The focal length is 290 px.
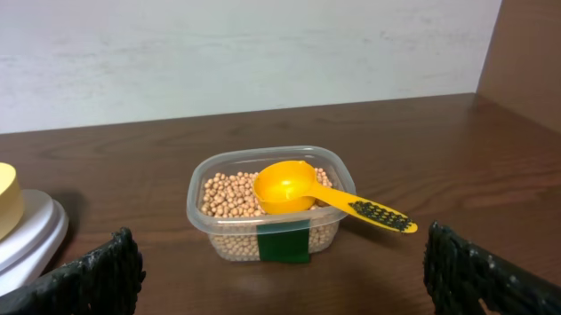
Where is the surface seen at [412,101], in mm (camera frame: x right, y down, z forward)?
(286, -122, 629)

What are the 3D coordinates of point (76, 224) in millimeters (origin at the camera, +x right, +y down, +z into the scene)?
(-253, 82, 350)

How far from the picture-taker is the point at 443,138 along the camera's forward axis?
48.9cm

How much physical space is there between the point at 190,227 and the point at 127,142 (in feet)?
0.94

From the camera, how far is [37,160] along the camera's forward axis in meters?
0.49

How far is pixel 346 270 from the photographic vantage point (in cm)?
27.8

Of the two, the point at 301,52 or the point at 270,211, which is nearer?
the point at 270,211

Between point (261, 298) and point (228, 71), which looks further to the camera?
point (228, 71)

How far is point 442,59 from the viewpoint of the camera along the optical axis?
24.30 inches

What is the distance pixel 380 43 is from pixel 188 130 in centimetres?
41.8

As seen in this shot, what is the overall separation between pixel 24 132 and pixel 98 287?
2.295 feet

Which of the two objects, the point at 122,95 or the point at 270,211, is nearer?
the point at 270,211

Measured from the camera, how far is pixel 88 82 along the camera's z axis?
537mm

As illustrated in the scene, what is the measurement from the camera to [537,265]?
10.77 inches

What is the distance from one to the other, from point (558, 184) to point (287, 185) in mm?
359

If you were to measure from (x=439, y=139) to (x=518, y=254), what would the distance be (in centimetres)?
23.9

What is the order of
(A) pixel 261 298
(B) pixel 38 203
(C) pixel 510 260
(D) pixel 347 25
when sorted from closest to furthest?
(A) pixel 261 298 < (C) pixel 510 260 < (B) pixel 38 203 < (D) pixel 347 25

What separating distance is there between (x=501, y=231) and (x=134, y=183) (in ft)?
1.53

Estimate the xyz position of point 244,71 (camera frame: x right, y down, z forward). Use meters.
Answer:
(-0.072, -0.171, 0.569)

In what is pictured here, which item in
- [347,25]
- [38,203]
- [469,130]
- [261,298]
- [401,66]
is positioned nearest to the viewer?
[261,298]

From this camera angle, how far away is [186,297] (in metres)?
0.26

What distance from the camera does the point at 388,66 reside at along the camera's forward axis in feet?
1.99

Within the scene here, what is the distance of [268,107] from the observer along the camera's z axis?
615 millimetres
